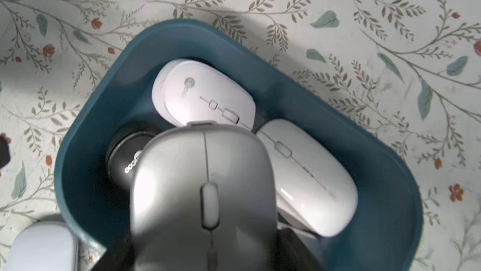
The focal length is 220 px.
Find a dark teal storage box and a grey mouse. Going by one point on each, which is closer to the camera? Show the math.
Dark teal storage box: at (369, 254), depth ≈ 17.7 cm
Grey mouse: at (203, 214), depth ≈ 8.7 cm
Depths: 8.7 < 17.7
Closer to the camera: grey mouse
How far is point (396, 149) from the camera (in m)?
0.230
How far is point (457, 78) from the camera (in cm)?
24.1
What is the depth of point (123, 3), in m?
0.235
